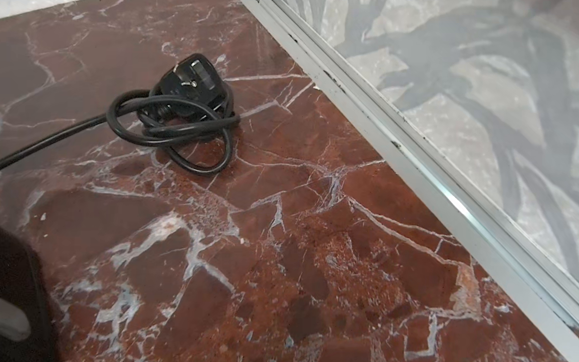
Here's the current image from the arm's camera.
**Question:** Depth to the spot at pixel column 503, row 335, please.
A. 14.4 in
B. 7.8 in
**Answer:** B

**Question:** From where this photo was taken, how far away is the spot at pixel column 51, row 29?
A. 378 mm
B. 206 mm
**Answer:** A

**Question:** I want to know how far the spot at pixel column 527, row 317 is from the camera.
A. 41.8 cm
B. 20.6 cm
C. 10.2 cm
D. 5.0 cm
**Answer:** B

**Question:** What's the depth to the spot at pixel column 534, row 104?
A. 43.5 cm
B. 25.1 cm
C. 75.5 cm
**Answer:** B

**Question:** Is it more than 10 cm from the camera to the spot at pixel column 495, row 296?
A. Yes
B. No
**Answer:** A

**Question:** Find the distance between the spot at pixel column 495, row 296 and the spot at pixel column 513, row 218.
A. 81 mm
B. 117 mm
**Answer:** B

